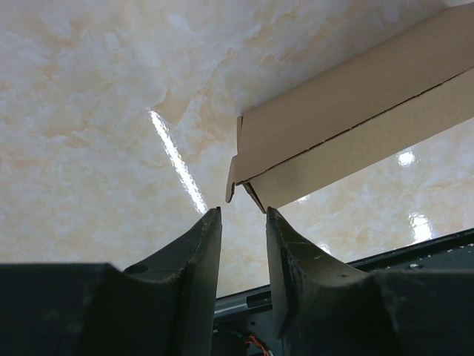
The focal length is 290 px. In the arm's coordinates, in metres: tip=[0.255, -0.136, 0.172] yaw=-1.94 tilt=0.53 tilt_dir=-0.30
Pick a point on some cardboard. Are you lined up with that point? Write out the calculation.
Cardboard: at (405, 90)
Where the gripper would land: (251, 145)
Gap right in the picture: about 0.086 m
Gap up in the picture: about 0.060 m
Picture right, in the arm's axes = (cos(yaw), sin(yaw)) = (cos(-1.94), sin(-1.94)) = (-0.361, -0.933)
Picture up, in the arm's axes = (-sin(yaw), cos(yaw)) = (0.933, -0.361)
Move = gap right * picture right + gap up * picture up = 0.086 * (-0.361, -0.933) + 0.060 * (0.933, -0.361) = (0.025, -0.102) m
New position = tip + move = (0.255, -0.136) + (0.025, -0.102) = (0.280, -0.238) m
Length of the move = sqrt(0.025^2 + (-0.102)^2) = 0.105 m
Lined up (within 0.02 m)? 0.105 >= 0.02, so no
